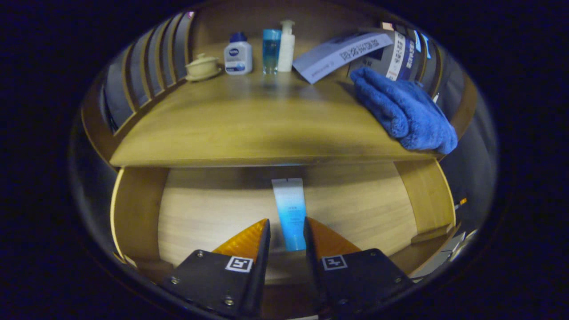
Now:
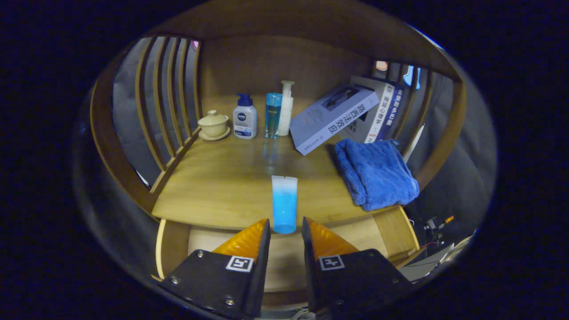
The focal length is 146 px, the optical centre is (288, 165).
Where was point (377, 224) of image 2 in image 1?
[405, 186]
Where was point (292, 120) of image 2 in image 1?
[295, 58]
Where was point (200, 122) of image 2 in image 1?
[187, 66]
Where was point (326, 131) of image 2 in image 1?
[338, 57]
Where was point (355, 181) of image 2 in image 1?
[387, 103]
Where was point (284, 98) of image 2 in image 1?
[284, 35]
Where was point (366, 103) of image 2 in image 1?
[380, 39]
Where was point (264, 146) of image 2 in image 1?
[261, 80]
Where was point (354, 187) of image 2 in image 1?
[388, 110]
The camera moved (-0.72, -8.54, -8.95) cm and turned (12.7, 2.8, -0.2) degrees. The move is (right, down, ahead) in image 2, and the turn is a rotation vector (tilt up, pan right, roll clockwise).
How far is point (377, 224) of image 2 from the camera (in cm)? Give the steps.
Match in image 1: (405, 186)
Lens distortion: too large to triangulate
Depth by eye ≈ 30.6 cm
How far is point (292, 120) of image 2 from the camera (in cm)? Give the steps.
Match in image 1: (295, 58)
Lens distortion: too large to triangulate
Depth by eye ≈ 43.9 cm
